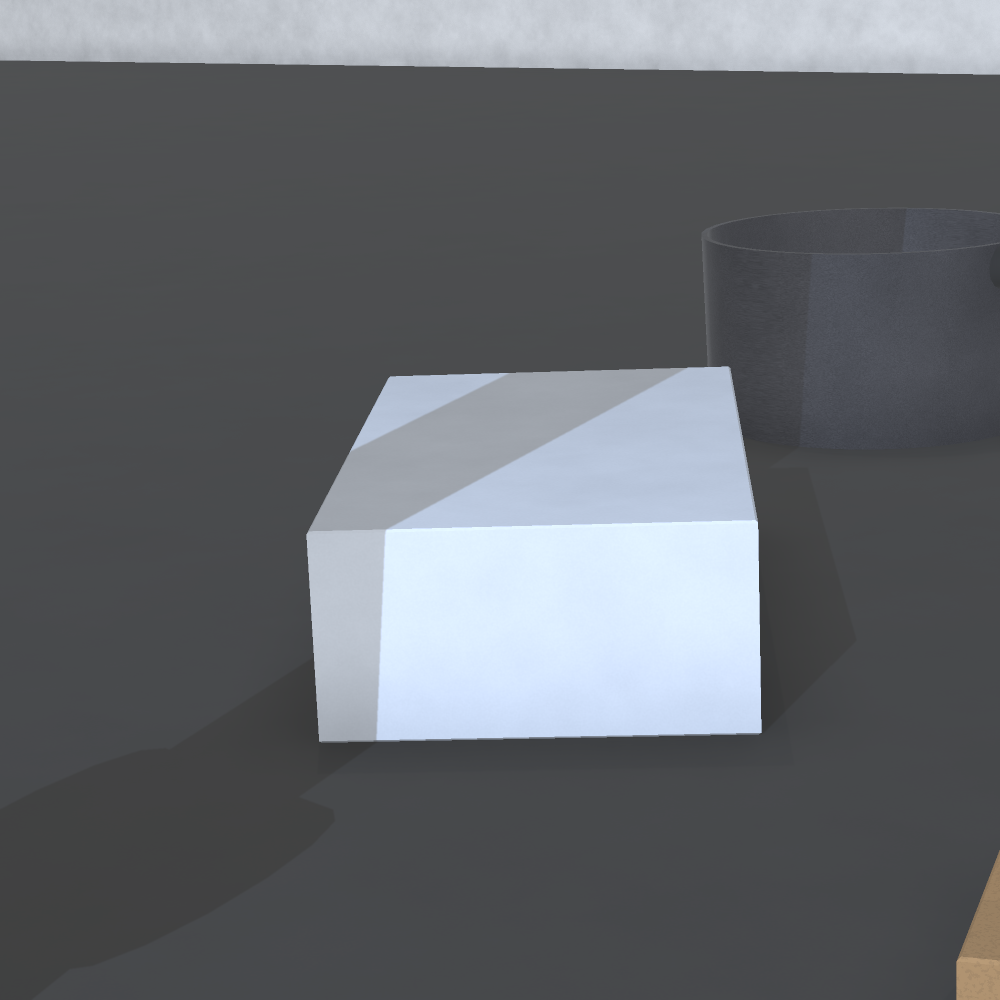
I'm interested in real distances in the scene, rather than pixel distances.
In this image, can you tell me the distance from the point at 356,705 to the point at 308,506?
32.7cm

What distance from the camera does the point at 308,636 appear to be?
911 mm

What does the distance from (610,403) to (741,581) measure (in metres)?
0.194

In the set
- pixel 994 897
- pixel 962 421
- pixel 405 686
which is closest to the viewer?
pixel 994 897

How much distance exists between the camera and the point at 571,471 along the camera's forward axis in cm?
84.4

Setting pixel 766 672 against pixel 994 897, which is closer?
pixel 994 897

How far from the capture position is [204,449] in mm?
1234

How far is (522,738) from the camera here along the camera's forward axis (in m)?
0.791

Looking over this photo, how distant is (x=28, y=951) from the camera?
0.644m

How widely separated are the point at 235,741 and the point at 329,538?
0.078m

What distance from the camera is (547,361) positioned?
1.429 m

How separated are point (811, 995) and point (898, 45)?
2.987 metres

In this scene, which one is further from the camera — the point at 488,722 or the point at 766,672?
the point at 766,672

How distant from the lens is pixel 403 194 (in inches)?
89.44

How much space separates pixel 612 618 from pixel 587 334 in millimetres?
746

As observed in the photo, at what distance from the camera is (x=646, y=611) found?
30.60 inches

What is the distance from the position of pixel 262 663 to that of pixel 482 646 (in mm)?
127

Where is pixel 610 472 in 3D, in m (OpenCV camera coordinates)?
(0.038, -0.009, 0.840)

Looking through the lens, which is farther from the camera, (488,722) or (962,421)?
(962,421)

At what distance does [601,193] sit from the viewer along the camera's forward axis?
2.216m

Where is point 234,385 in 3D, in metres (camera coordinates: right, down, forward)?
(-0.152, -0.066, 1.397)

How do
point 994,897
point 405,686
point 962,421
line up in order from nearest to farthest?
point 994,897
point 405,686
point 962,421

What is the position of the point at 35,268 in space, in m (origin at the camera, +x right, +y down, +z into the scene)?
(-0.361, -0.180, 1.894)
